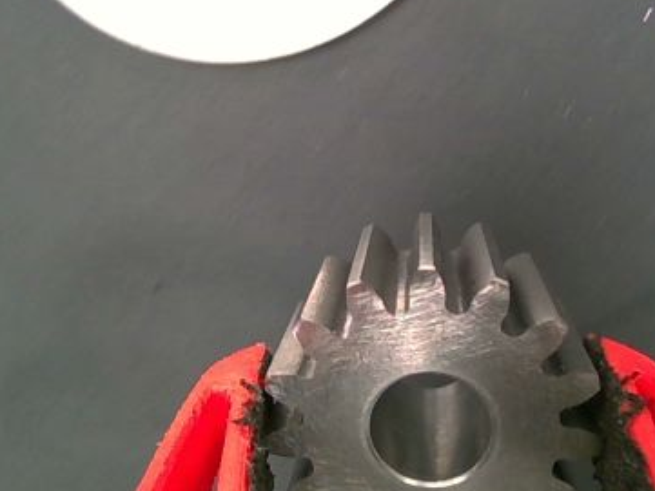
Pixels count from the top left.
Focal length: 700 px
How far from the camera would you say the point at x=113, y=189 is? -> ~0.20 m
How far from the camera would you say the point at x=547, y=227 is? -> ~0.19 m
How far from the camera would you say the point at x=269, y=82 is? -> ~0.19 m
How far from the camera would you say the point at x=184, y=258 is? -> ~0.20 m
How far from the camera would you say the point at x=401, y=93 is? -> ~0.18 m
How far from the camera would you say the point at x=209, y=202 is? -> ~0.20 m
